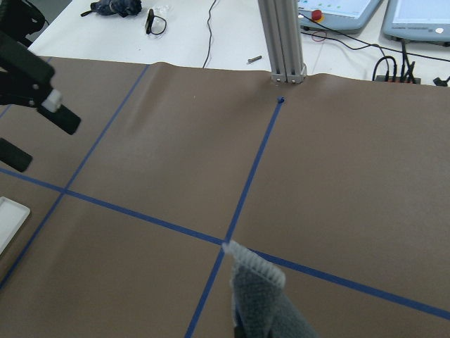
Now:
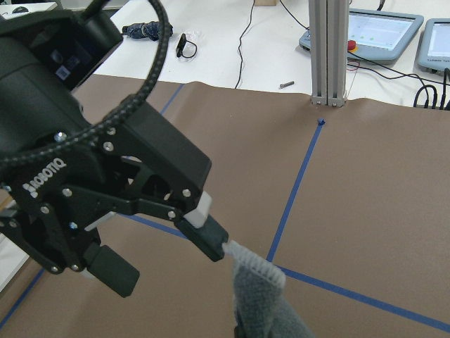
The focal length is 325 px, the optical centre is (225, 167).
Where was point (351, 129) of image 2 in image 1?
[309, 106]
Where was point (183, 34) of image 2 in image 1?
[151, 10]
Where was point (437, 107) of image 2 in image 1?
[398, 77]
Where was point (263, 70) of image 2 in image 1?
[231, 45]
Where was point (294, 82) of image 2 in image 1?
[261, 57]
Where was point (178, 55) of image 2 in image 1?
[148, 32]
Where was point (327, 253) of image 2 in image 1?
[280, 231]
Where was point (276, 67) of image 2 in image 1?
[245, 41]
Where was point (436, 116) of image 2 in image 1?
[392, 89]
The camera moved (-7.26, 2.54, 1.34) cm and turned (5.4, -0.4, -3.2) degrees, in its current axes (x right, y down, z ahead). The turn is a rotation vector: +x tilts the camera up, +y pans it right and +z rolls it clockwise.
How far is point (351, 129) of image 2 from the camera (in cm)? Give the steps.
In image 1: (309, 106)
Lens distortion: small
With the camera's turn undone = (309, 106) rotated by (-5.4, 0.4, 3.2) degrees = (313, 142)
Disparity in x = 313 - 351 = -38 px
Pixels from centre = 313 - 225 = 88 px
Depth = (focal length · move right - pixels from centre · move ahead) / disparity = (325 · (-7.26) - 88 · 1.34) / (-38) = (-2359.5 - 117.92) / (-38) = -2477.42 / (-38) = 65.2 cm
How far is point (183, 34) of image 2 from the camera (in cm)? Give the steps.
In image 1: (151, 10)
Lens distortion: small
With the camera's turn undone = (151, 10) rotated by (-5.4, 0.4, 3.2) degrees = (164, 43)
Disparity in x = 164 - 183 = -19 px
Pixels from centre = 164 - 225 = -61 px
Depth = (focal length · move right - pixels from centre · move ahead) / disparity = (325 · (-7.26) - (-61) · 1.34) / (-19) = (-2359.5 - (-81.74)) / (-19) = -2277.76 / (-19) = 119.9 cm
